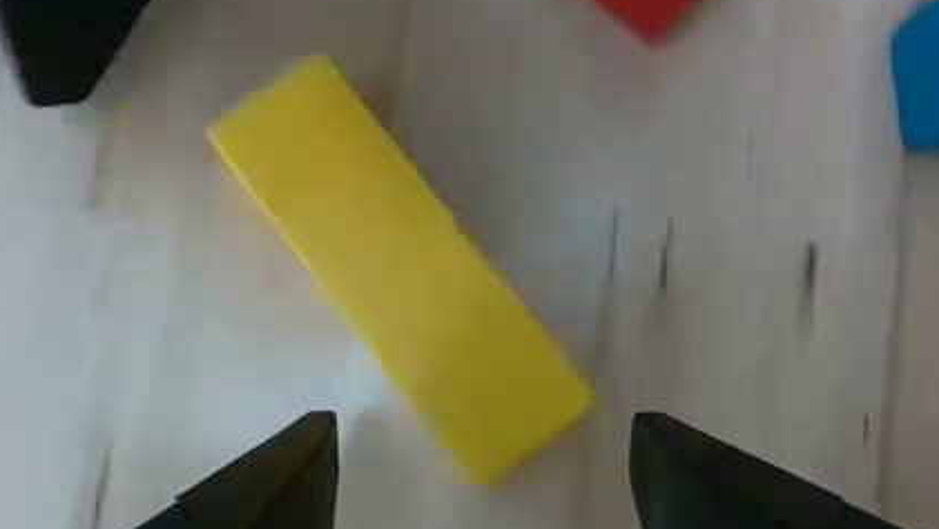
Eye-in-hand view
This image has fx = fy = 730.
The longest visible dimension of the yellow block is 3.0 in.
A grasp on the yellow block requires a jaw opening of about 0.9 in.
